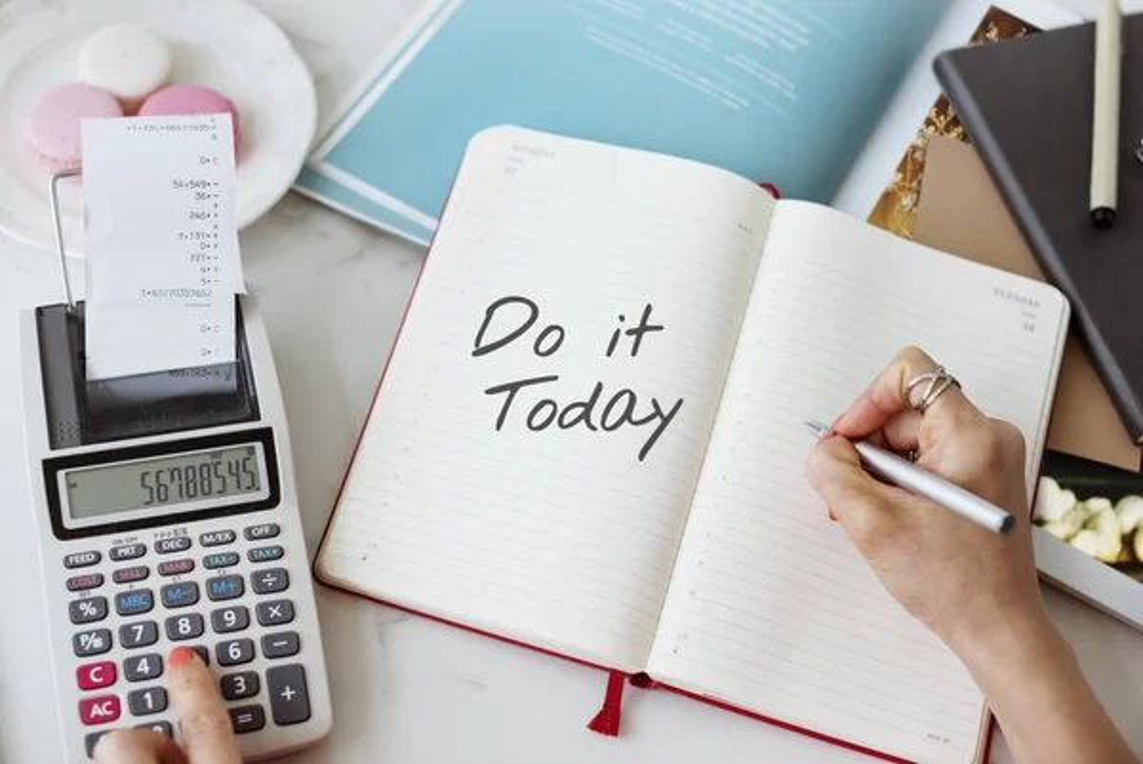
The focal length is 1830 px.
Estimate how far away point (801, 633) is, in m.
0.730
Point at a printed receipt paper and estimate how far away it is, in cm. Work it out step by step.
Position in the image: (160, 244)
Edge pixels: (159, 370), (162, 117)
Apparent size = sqrt((162 - 159)^2 + (370 - 117)^2) = 253 px
Physical size: about 9.8 cm
Depth = focal length * physical size / apparent size = 1830 * 9.8 / 253 = 70.9 cm
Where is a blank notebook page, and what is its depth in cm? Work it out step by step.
Position in the image: (551, 482)
Edge pixels: (467, 623), (639, 155)
Apparent size = sqrt((639 - 467)^2 + (623 - 155)^2) = 499 px
Physical size: about 20.6 cm
Depth = focal length * physical size / apparent size = 1830 * 20.6 / 499 = 75.5 cm
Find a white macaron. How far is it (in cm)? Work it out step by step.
Position in the image: (126, 63)
Edge pixels: (80, 56), (170, 71)
Apparent size = sqrt((170 - 80)^2 + (71 - 56)^2) = 91 px
Physical size: about 4.0 cm
Depth = focal length * physical size / apparent size = 1830 * 4.0 / 91 = 80.4 cm
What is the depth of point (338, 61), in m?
0.857
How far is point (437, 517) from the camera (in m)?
0.737
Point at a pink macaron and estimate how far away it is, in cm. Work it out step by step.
Position in the image: (65, 122)
Edge pixels: (37, 157), (100, 88)
Apparent size = sqrt((100 - 37)^2 + (157 - 88)^2) = 93 px
Physical size: about 4.0 cm
Depth = focal length * physical size / apparent size = 1830 * 4.0 / 93 = 78.7 cm
